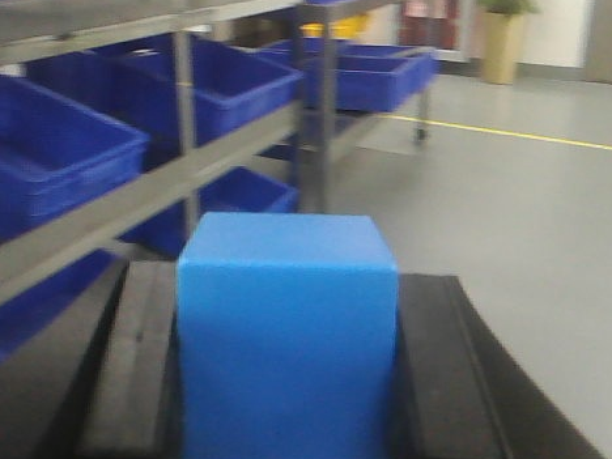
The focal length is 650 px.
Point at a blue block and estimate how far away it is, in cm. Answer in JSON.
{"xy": [287, 296], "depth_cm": 9.6}
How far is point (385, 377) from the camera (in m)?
0.10
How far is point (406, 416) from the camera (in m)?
0.08
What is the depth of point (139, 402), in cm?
8.2
